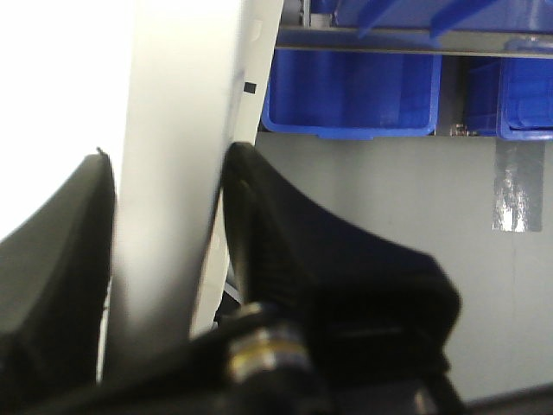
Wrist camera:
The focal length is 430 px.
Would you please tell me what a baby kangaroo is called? A baby kangaroo is called a joey.
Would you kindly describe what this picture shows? A close-up view past a gripper and a pale, curved object shows blue plastic bins on a rack and a grey surface beyond.
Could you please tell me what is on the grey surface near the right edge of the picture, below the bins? It is a shiny strip that looks like clear tape.
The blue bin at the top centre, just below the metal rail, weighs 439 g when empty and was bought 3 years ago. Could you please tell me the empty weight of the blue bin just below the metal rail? 439 g
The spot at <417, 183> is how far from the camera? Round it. around 92 cm
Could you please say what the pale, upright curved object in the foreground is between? Two black gripper fingers
